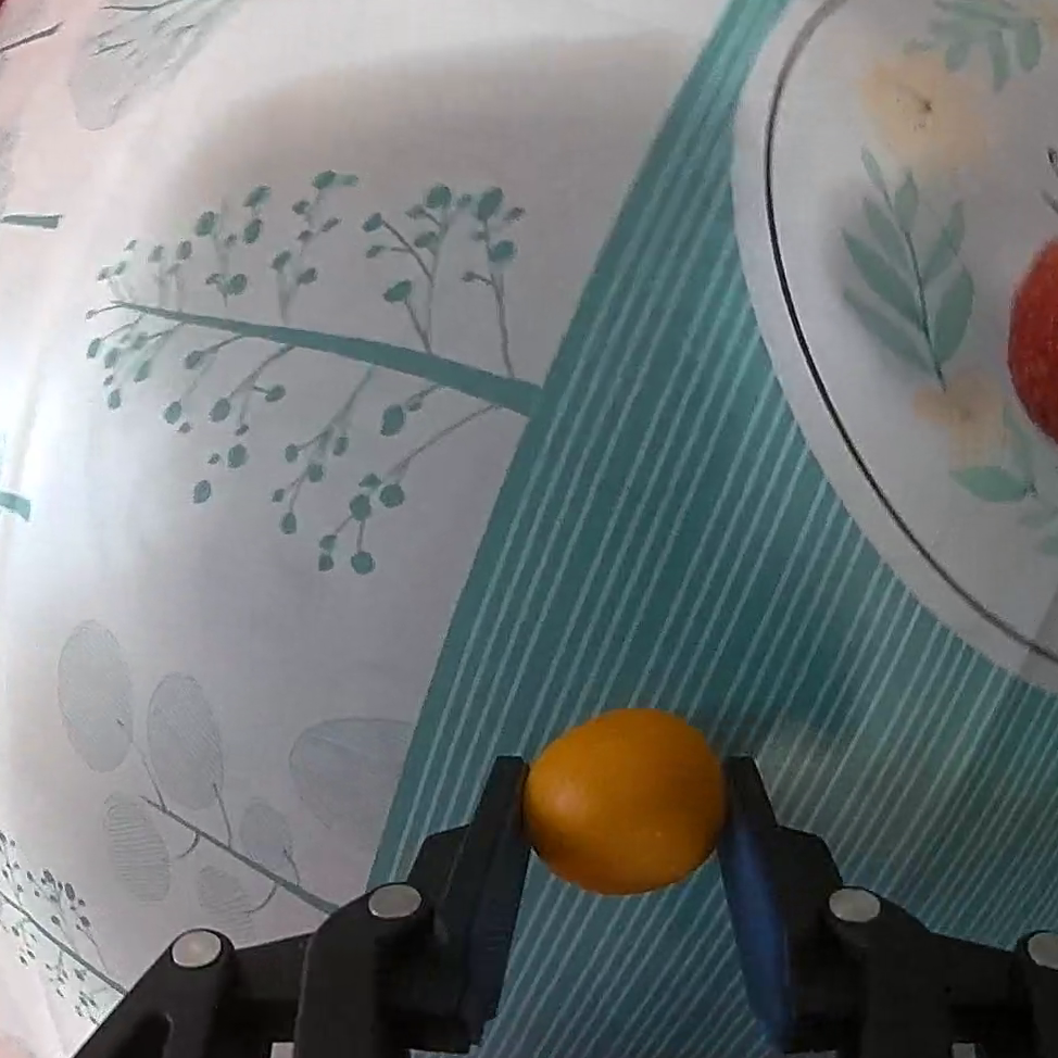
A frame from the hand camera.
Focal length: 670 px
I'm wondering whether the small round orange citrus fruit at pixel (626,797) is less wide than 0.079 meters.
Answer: Yes
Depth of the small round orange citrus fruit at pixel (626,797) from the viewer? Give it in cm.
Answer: About 9.8 centimeters
